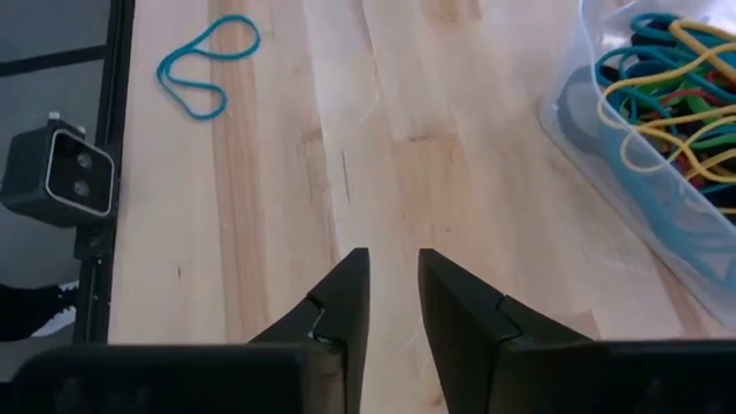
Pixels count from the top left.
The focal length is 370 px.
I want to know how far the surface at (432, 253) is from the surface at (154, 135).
~23.9 centimeters.
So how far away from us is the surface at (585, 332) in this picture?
~20.1 centimeters.
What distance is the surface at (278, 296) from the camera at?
~21.8 centimeters.
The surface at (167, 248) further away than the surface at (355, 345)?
Yes.
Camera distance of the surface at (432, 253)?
~10.3 centimeters.
